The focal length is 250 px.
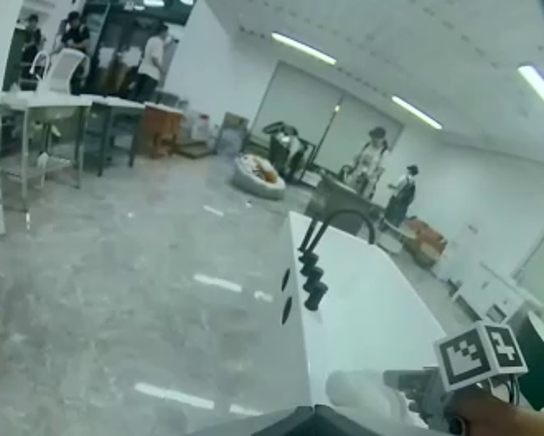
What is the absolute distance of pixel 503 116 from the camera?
291.2 cm

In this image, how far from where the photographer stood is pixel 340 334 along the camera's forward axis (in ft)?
4.31

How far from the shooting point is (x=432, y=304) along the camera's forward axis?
2.65 metres

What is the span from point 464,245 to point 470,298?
1.24 metres

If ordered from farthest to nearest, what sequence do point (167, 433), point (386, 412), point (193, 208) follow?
point (193, 208) → point (167, 433) → point (386, 412)

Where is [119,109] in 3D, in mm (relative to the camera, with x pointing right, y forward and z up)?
(-1611, 2530, 1207)

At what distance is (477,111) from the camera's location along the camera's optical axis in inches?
134.10

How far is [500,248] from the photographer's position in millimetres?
3094

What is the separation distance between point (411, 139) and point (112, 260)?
619.1 cm

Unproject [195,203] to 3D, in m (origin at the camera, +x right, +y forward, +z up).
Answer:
(-0.817, 2.706, 0.165)

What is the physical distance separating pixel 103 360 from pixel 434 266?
495.8cm

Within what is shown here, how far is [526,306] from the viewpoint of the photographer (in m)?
2.02

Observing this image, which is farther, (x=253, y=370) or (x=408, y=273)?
(x=408, y=273)

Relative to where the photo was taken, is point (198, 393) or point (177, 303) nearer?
point (198, 393)

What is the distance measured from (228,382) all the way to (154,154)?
12.557ft

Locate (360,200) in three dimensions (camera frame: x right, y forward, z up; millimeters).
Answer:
(893, 2500, 201)

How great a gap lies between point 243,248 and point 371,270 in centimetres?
109.6

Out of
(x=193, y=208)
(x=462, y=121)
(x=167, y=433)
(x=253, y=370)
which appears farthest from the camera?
(x=462, y=121)

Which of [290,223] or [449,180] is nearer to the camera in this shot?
[290,223]

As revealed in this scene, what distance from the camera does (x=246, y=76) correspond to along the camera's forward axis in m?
5.34

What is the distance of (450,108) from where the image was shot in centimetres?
398.8

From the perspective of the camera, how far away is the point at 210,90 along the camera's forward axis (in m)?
5.47

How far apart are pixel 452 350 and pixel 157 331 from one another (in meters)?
1.22
